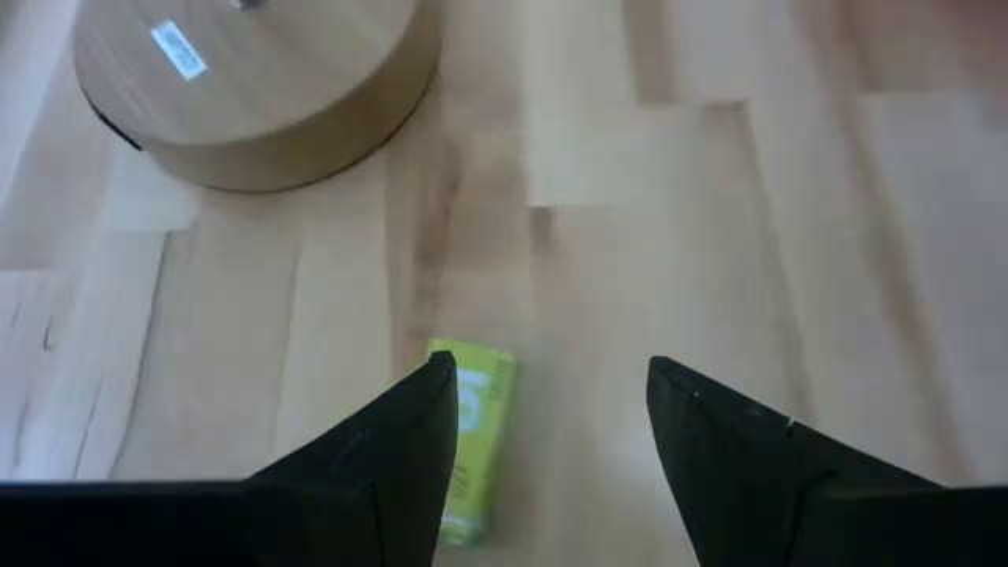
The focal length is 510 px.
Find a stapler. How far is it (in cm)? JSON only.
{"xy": [473, 444], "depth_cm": 16.6}
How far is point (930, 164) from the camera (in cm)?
20.6
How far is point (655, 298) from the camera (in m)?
0.199
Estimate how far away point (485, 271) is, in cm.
21.1
